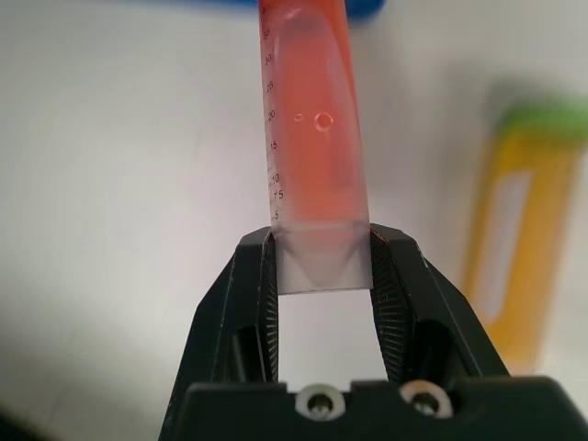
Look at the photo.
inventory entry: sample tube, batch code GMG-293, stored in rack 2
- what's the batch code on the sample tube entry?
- the batch code is GMG-293.
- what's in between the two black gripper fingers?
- the end of a see-through tube with reddish-orange contents is between the fingers.
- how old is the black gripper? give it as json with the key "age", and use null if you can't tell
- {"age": null}
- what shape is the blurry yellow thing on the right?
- it's long and roughly cylindrical.
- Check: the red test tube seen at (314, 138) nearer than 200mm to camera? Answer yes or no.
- yes
